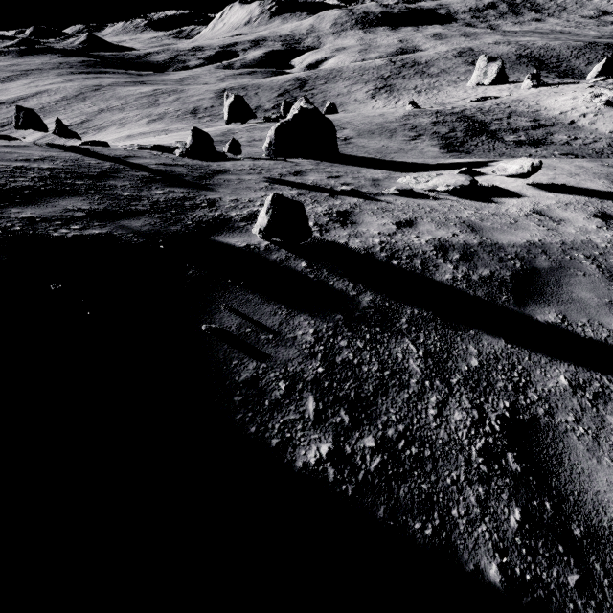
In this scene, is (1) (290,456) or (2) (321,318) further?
(2) (321,318)

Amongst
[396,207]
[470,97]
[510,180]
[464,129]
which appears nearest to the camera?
[396,207]

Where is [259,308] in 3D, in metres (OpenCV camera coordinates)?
(-0.44, 0.02, 2.87)

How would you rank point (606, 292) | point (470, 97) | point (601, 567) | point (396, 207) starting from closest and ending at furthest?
point (601, 567) < point (606, 292) < point (396, 207) < point (470, 97)

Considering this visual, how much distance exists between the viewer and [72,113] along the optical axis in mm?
64188

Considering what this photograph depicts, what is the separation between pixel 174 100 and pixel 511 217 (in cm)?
7917

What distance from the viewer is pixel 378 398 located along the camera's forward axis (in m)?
2.29

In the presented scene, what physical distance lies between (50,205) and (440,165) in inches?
477

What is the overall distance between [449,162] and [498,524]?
13.4 metres

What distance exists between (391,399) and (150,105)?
80.4 metres

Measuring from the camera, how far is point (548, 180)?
322 inches

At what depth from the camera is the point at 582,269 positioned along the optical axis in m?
4.16

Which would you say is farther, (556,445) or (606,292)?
(606,292)

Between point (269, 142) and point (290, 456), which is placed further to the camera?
point (269, 142)

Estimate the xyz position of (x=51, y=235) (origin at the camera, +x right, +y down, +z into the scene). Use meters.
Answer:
(-2.58, -0.72, 3.10)

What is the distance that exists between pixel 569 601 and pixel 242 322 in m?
2.58

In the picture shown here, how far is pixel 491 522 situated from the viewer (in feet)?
5.73

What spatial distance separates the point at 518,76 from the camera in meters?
65.6

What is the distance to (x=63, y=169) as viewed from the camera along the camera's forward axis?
515cm

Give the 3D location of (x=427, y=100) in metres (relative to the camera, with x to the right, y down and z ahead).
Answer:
(20.61, -35.10, 52.12)

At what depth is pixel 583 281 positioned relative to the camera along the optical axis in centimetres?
393

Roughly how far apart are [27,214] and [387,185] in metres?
7.29

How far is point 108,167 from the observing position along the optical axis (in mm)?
5895
